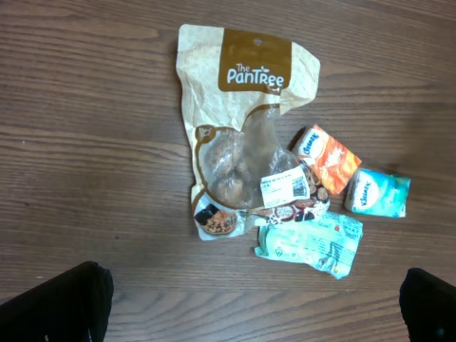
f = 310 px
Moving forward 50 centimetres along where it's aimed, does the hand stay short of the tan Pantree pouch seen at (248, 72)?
No.

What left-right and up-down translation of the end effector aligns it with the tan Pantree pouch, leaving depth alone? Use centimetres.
0.4 centimetres left; 2.9 centimetres up.

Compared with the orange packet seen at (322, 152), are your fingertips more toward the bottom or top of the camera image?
Bottom.

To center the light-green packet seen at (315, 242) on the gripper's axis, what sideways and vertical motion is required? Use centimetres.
7.1 centimetres right; 15.1 centimetres down.

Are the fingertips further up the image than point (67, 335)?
Yes.

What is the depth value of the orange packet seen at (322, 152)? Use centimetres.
34.7 centimetres.

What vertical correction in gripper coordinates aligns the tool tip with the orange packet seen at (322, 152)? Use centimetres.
6.1 centimetres down.

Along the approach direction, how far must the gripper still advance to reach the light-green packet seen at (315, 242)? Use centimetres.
20.5 centimetres.

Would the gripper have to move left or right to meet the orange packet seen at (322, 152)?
Right.

